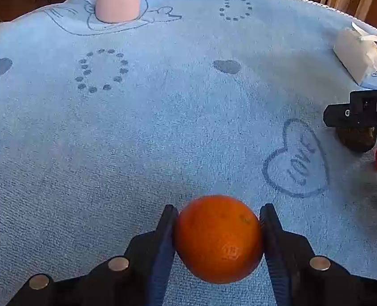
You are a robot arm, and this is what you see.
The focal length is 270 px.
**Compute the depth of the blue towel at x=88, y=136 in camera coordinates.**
The depth is 18.6 centimeters.

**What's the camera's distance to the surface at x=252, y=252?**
Its depth is about 10.1 centimeters.

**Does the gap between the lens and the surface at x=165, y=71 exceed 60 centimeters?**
No.

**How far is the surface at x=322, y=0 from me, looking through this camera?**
Approximately 101.7 centimeters.

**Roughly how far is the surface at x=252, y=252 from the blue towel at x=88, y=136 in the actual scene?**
I get 13.8 centimeters.

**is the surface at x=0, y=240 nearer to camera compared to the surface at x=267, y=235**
No.

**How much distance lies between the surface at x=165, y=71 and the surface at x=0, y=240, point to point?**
Roughly 19.7 centimeters in a straight line.

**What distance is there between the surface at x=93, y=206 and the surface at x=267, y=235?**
10.4 centimeters

